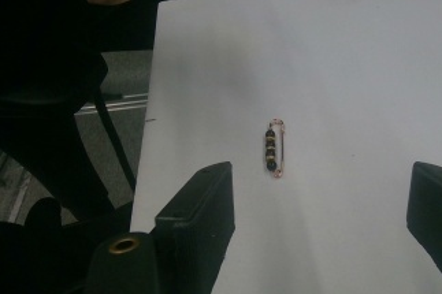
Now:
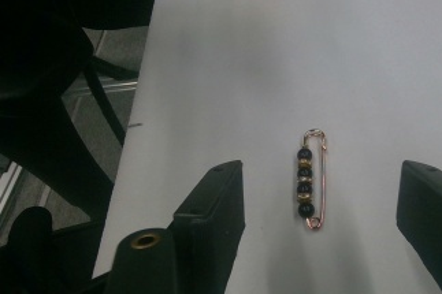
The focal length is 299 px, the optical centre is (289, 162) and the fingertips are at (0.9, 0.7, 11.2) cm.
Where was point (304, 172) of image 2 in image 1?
[270, 143]
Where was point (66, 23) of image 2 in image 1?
[89, 51]
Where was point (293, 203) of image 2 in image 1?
[263, 162]
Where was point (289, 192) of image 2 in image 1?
[260, 156]
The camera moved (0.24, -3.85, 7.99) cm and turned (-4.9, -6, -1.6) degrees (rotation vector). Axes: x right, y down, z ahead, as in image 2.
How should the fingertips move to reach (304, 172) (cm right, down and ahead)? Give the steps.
Same point in image 1: (270, 143)
Lens distortion: small
With the camera's turn undone = (270, 143) rotated by (4.9, 6, 1.6) degrees = (302, 117)
Parallax in y = 117 - 172 = -55 px
Pixels from centre = 117 - 162 = -45 px
Depth = (focal length × move down - pixels from centre × move ahead) / parallax = (299 × (-3.85) - (-45) × 7.99) / (-55) = (-1151.15 - (-359.55)) / (-55) = -791.6 / (-55) = 14.4 cm
Right of the camera = (x - centre x) × depth / focal length = (304 - 289) × 14.4 / 299 = 0.7 cm
Down from the camera = (y - centre y) × depth / focal length = (172 - 162) × 14.4 / 299 = 0.5 cm
Offset = (right, down, depth) - fingertips = (0.7, 0.5, 14.4) - (0.9, 0.7, 11.2) = (-0.2, -0.2, 3.2) cm
Between the fingers? no
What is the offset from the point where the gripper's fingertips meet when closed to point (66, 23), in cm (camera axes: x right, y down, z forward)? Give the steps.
Same point in image 1: (89, 51)
Lens distortion: small
With the camera's turn undone = (89, 51) rotated by (4.9, 6, 1.6) degrees = (129, 24)
Parallax in x = 129 - 66 = 63 px
Pixels from centre = 129 - 289 = -160 px
Depth = (focal length × move right - pixels from centre × move ahead) / parallax = (299 × 0.24 - (-160) × 7.99) / 63 = (71.76 - (-1278.4)) / 63 = 1350.16 / 63 = 21.4 cm
Right of the camera ≈ -16.2 cm
Down from the camera ≈ -10.1 cm
Offset = (right, down, depth) - fingertips = (-16.2, -10.1, 21.4) - (0.9, 0.7, 11.2) = (-17.1, -10.8, 10.2) cm
Between the fingers? no
